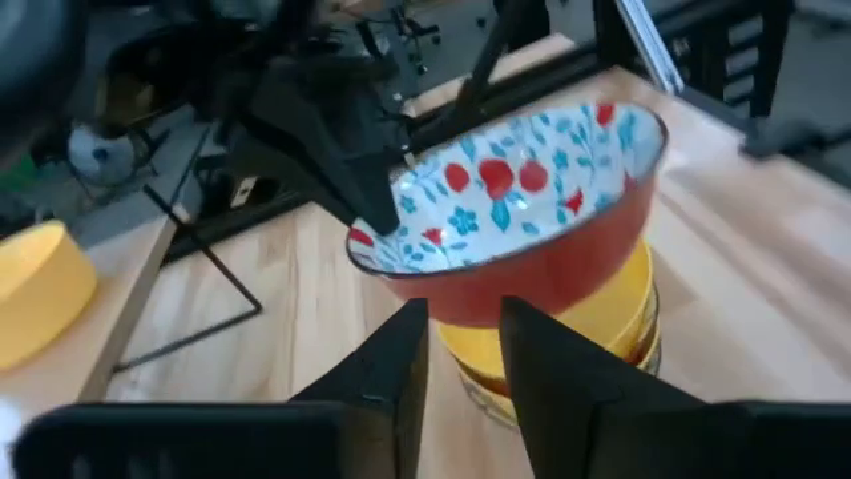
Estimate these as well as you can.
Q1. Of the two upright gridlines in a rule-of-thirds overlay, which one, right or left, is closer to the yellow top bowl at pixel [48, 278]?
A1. left

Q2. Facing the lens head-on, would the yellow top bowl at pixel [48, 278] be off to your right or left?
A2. right

